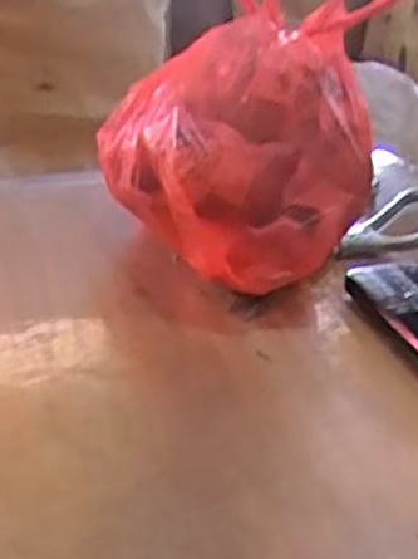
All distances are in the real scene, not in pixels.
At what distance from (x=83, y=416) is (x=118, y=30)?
55.5 cm

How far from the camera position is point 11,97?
0.922m

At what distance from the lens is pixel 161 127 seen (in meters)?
0.457

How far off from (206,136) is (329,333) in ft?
0.402

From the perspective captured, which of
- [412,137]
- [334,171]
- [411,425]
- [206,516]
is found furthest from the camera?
[412,137]

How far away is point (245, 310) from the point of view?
1.580 feet

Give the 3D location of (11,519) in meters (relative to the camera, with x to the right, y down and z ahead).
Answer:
(-0.078, 0.095, 0.338)

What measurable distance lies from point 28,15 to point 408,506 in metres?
0.631

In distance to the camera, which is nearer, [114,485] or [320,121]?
[114,485]

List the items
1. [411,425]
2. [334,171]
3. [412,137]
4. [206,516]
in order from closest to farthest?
[206,516] < [411,425] < [334,171] < [412,137]

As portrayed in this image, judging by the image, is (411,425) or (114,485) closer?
(114,485)

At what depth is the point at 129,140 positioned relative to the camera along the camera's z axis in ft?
1.617

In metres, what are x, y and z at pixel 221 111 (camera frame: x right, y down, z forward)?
(0.006, -0.082, 0.446)

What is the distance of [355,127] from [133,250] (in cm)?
14.5

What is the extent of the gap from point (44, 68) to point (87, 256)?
43.4 cm

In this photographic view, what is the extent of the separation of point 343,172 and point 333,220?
25 mm

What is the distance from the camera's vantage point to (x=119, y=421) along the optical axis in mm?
398

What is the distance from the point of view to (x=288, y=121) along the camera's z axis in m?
0.455

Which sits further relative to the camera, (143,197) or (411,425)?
(143,197)

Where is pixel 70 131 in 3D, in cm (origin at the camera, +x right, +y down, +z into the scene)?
(-14.8, -15.6, 96.6)

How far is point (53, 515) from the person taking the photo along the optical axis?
341 millimetres

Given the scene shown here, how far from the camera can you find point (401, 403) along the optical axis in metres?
0.432

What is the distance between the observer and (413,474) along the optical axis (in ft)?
1.270
